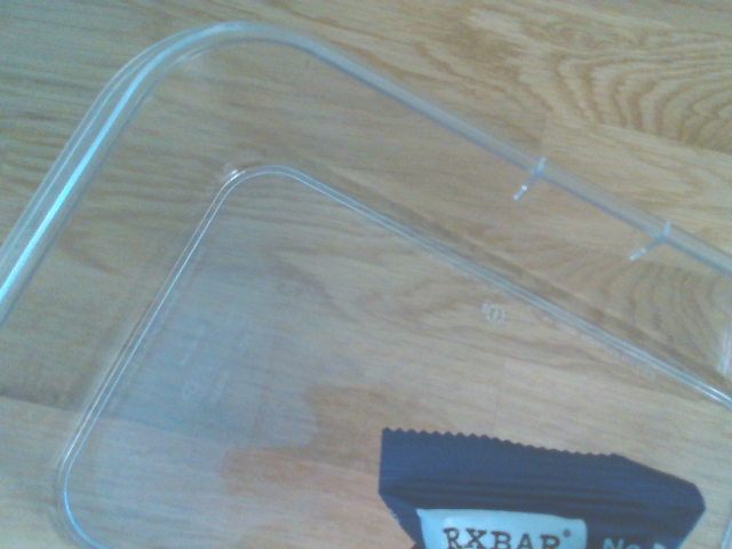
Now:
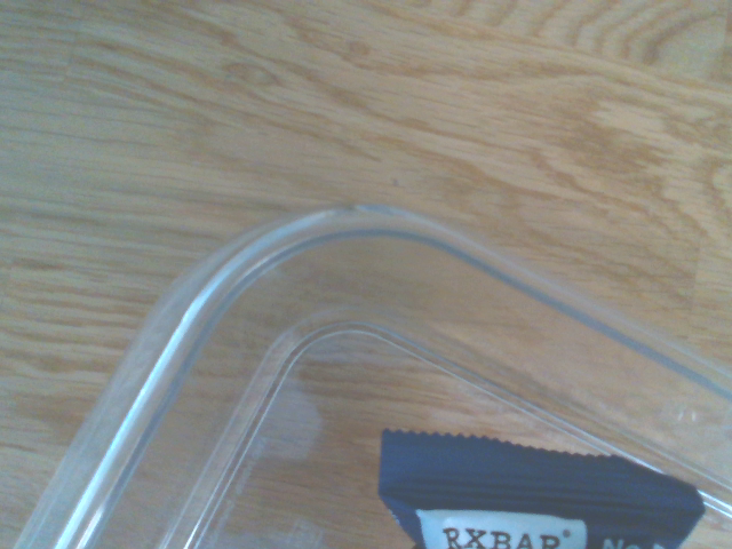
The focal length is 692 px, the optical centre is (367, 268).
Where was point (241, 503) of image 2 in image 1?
[185, 294]
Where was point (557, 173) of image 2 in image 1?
[436, 61]
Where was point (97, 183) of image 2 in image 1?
[82, 59]
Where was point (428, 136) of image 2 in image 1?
[336, 31]
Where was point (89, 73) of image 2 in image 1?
out of view
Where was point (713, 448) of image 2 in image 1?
[552, 268]
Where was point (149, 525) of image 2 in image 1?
[114, 307]
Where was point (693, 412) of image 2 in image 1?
[537, 240]
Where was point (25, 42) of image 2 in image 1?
out of view
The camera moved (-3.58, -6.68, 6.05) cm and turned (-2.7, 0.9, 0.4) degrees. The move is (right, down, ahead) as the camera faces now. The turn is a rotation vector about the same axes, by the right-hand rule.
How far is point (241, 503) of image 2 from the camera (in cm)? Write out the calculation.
Same point in image 1: (185, 294)
Lens distortion: small
Without the rotation = (185, 294) rotated by (2.7, -0.9, -0.4) degrees = (174, 263)
Shift in y = 263 - 503 = -240 px
Pixels from centre = 263 - 268 = -5 px
Depth = (focal length × move down - pixels from centre × move ahead) / shift = (692 × (-6.68) - (-5) × 6.05) / (-240) = (-4622.56 - (-30.25)) / (-240) = -4592.31 / (-240) = 19.1 cm
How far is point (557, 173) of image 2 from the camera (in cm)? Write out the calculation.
Same point in image 1: (436, 61)
Lens distortion: small
Without the rotation = (436, 61) rotated by (2.7, -0.9, -0.4) degrees = (424, 25)
Shift in y = 25 - 173 = -148 px
Pixels from centre = 25 - 268 = -243 px
Depth = (focal length × move down - pixels from centre × move ahead) / shift = (692 × (-6.68) - (-243) × 6.05) / (-148) = (-4622.56 - (-1470.15)) / (-148) = -3152.41 / (-148) = 21.3 cm
